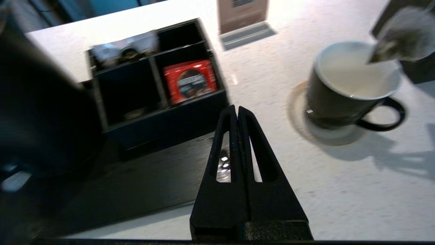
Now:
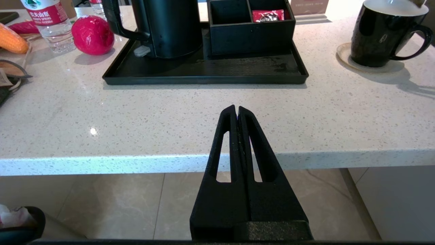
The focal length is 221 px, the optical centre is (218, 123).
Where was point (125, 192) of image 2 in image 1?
hidden
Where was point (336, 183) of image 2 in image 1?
hidden
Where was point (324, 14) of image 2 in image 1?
[265, 21]
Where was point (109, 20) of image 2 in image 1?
out of view
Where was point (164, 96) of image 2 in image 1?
out of view
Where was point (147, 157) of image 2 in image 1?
out of view
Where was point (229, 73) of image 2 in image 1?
[154, 189]
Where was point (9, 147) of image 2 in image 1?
out of view
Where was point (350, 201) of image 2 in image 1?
hidden
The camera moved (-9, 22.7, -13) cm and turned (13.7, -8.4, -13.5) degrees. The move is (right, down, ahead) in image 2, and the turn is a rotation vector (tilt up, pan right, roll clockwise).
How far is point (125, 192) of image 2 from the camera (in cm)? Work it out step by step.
Same point in image 1: hidden, so can't triangulate
Depth ≈ 121.6 cm
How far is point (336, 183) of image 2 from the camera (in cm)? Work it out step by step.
Same point in image 1: hidden, so can't triangulate
Depth ≈ 119.3 cm
